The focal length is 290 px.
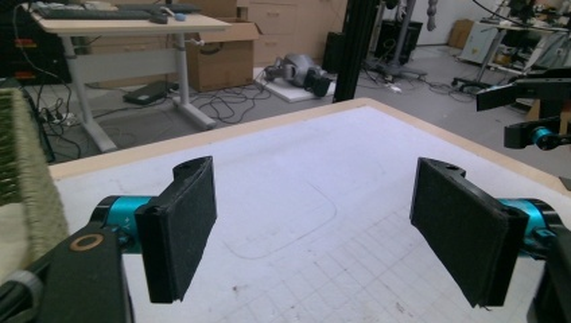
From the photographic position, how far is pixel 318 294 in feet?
0.846

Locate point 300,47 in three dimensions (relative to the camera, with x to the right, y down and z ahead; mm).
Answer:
(179, -1237, 3196)

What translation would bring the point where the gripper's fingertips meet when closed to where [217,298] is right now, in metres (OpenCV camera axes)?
(-0.067, 0.110, 0.133)

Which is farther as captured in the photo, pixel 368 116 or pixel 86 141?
pixel 86 141

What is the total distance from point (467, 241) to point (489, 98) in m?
0.340

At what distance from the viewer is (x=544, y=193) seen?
43.9cm

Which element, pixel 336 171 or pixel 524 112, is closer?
pixel 336 171

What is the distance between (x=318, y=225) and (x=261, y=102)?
2.089 m

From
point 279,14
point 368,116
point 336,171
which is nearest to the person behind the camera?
point 336,171

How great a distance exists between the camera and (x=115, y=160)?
0.407 m

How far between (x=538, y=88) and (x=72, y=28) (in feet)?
4.568

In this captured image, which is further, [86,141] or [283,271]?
[86,141]

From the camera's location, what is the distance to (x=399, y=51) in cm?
352.8

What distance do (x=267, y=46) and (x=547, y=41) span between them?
300.4 centimetres

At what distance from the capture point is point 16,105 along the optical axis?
0.247 m

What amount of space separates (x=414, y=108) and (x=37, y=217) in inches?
112.40

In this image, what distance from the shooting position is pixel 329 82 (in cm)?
252.9

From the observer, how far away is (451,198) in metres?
0.082

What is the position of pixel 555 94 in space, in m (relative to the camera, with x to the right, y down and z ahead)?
(0.273, -0.066, 0.292)

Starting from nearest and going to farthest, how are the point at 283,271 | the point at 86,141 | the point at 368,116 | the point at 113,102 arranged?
the point at 283,271
the point at 368,116
the point at 86,141
the point at 113,102

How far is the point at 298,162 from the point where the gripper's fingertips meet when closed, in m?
0.329

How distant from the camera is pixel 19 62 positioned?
204.3 cm

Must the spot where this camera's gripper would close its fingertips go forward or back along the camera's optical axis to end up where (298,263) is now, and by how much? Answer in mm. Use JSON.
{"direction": "forward", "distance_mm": 172}

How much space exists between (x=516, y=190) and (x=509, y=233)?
481mm

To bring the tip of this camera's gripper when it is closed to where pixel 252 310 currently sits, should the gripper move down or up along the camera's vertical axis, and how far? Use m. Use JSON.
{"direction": "down", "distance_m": 0.117}

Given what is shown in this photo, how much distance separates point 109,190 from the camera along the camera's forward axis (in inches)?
13.62

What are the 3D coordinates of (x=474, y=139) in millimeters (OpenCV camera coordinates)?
(1441, -160, 2196)
